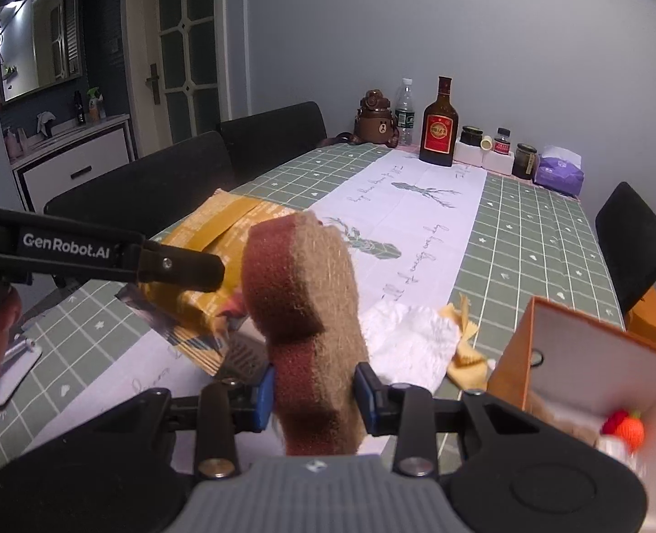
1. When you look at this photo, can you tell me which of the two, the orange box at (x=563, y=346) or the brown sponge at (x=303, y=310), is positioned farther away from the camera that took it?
the orange box
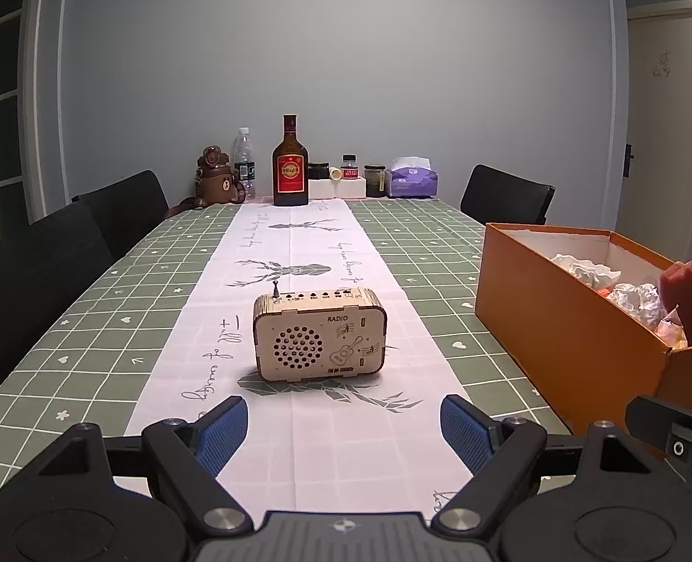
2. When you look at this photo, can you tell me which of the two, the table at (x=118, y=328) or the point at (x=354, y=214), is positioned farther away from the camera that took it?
the point at (x=354, y=214)
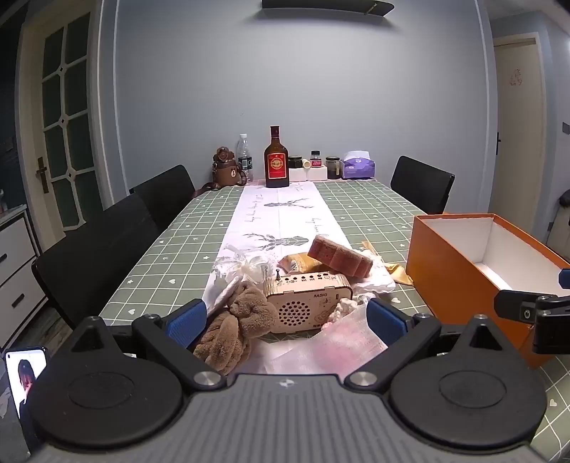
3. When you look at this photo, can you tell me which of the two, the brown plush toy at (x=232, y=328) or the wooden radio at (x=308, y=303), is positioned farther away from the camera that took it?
the wooden radio
